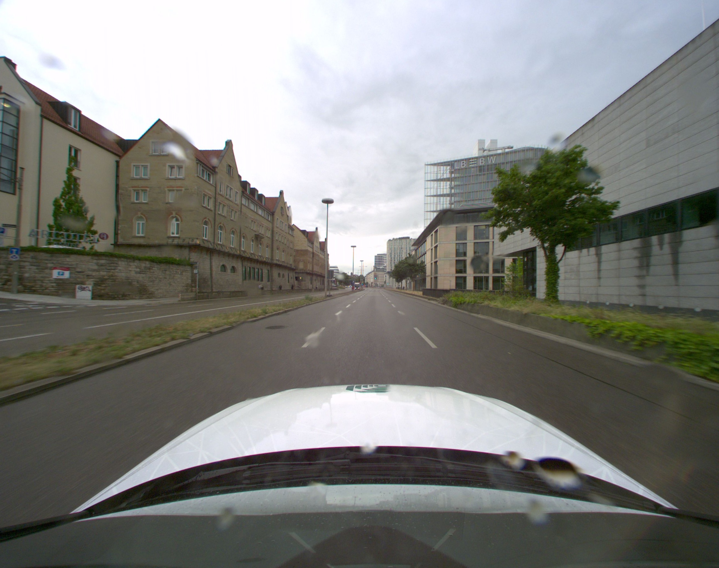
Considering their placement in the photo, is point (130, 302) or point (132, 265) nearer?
point (130, 302)

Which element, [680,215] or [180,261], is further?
[180,261]

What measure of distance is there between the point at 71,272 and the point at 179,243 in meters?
11.9

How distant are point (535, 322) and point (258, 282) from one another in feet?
154

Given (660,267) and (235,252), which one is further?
(235,252)

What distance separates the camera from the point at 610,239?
17440mm

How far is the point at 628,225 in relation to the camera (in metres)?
15.6

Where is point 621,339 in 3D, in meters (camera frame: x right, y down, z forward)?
(5.32, 1.17, 5.56)

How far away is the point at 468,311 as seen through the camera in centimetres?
1367

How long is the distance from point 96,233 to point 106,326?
2240 cm

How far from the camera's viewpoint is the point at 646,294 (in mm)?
14070

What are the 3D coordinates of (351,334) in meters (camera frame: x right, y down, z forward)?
(-0.40, 1.57, 8.17)

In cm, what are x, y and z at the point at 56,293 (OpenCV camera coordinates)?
(-2263, 83, 1975)

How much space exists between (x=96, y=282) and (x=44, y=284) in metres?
2.65

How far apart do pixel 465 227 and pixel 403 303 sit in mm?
46166

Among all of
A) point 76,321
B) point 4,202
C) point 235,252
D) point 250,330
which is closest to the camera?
point 250,330

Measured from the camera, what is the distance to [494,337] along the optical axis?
7.53 metres

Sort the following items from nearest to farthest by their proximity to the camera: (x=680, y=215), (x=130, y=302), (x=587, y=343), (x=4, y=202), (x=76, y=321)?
(x=587, y=343) → (x=76, y=321) → (x=680, y=215) → (x=130, y=302) → (x=4, y=202)

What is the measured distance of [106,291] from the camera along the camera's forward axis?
2157 cm

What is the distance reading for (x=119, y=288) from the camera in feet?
73.6

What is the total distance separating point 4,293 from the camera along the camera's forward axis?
1808 centimetres

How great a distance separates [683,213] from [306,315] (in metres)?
18.5

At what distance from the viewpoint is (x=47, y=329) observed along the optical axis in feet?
30.6
